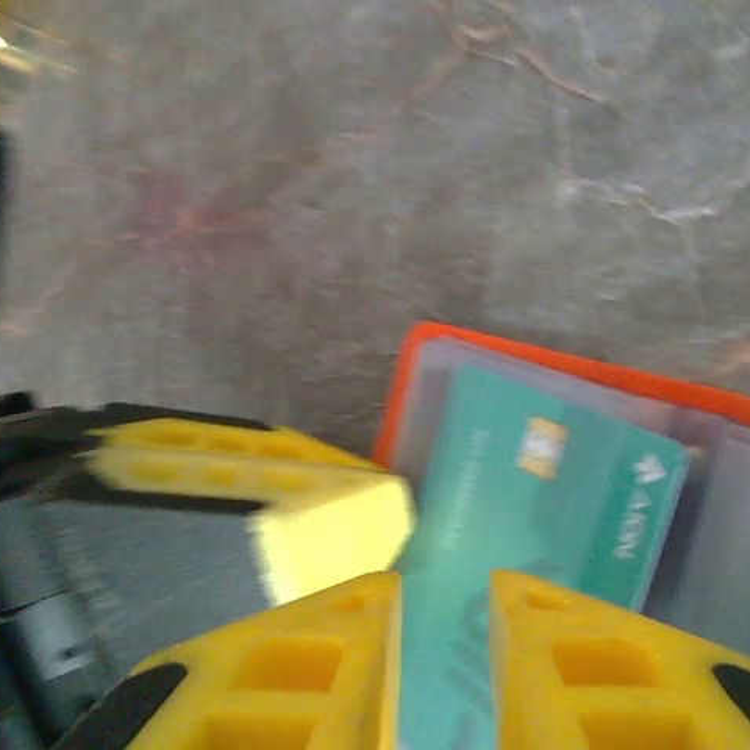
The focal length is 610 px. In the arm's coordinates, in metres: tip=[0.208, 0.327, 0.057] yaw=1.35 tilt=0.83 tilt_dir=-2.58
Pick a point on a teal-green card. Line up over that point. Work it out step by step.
Teal-green card: at (552, 488)
Going straight down, the gripper lands at: (540, 565)
Error right in the picture ≈ 0.003 m
Error up in the picture ≈ 0.015 m
Picture right, in the arm's axes = (cos(yaw), sin(yaw)) = (cos(1.35), sin(1.35)) = (0.219, 0.976)
Picture up, in the arm's axes = (-sin(yaw), cos(yaw)) = (-0.976, 0.219)
Move = error right * picture right + error up * picture up = 0.003 * (0.219, 0.976) + 0.015 * (-0.976, 0.219) = (-0.014, 0.006) m
Target = tip + move = (0.208, 0.327) + (-0.014, 0.006) = (0.194, 0.333) m
Length of the move = sqrt((-0.014)^2 + 0.006^2) = 0.015 m
Lined up to begin with (within 0.02 m)? 0.015 < 0.02, so yes
